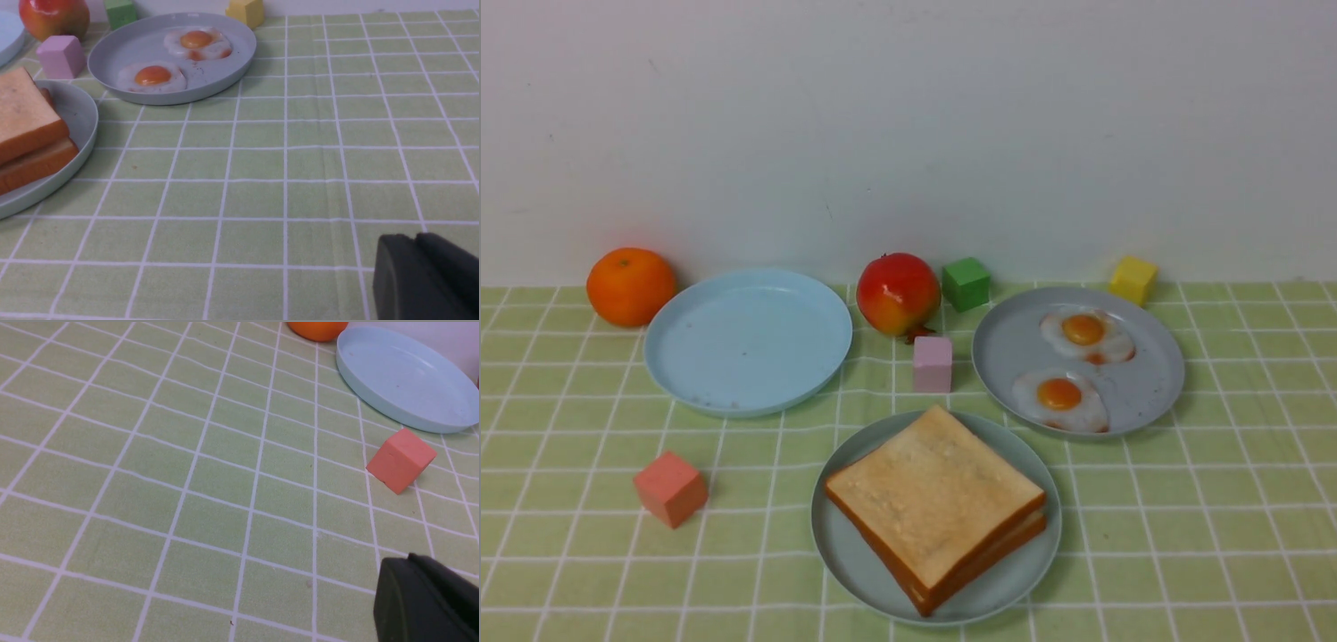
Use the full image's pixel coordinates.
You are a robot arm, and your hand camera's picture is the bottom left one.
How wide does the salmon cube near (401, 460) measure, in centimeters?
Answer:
The estimated width of the salmon cube near (401, 460) is 3.7cm.
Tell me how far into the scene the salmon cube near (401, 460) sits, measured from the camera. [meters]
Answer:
The camera is separated from the salmon cube near (401, 460) by 0.312m.
